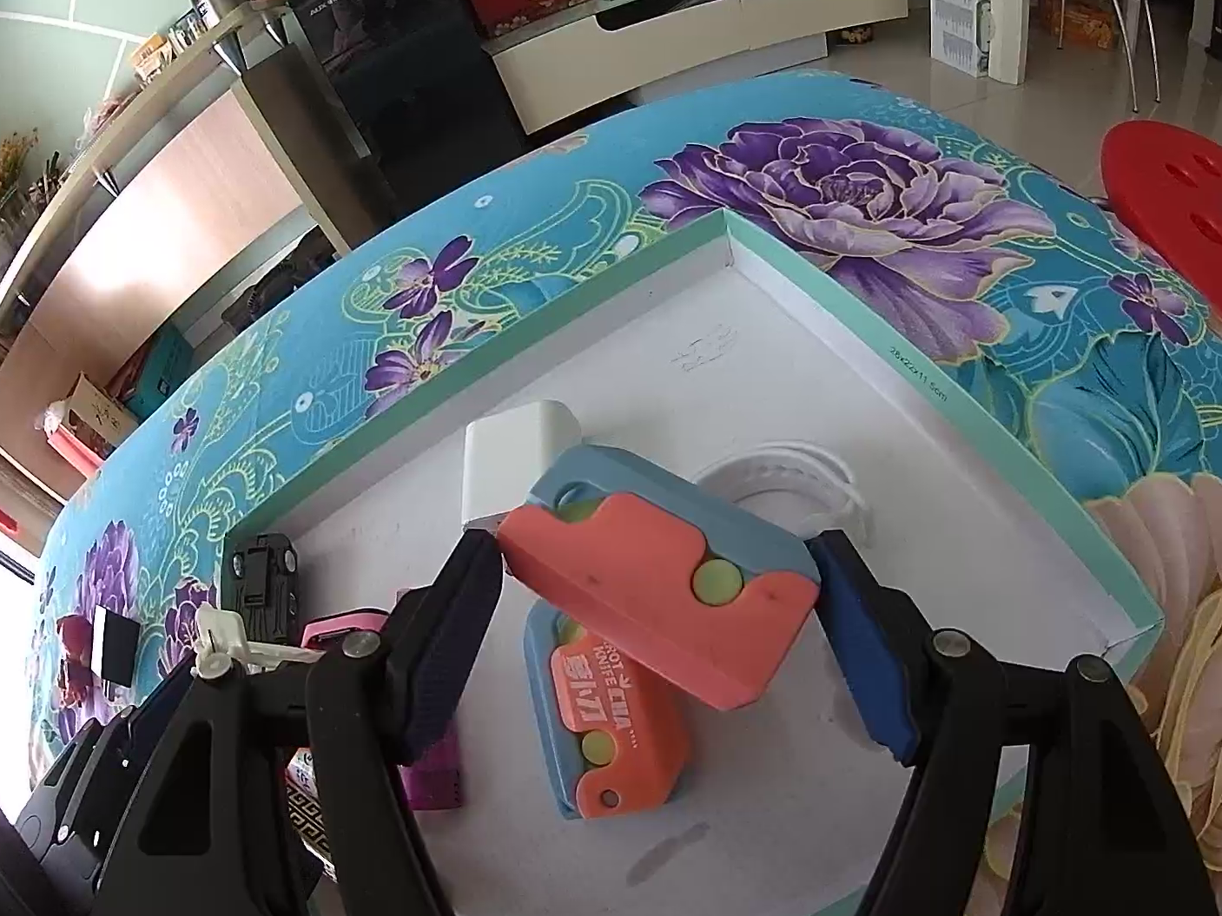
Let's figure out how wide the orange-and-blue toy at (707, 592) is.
3.9 cm.

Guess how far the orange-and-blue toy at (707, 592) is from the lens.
10.2 cm.

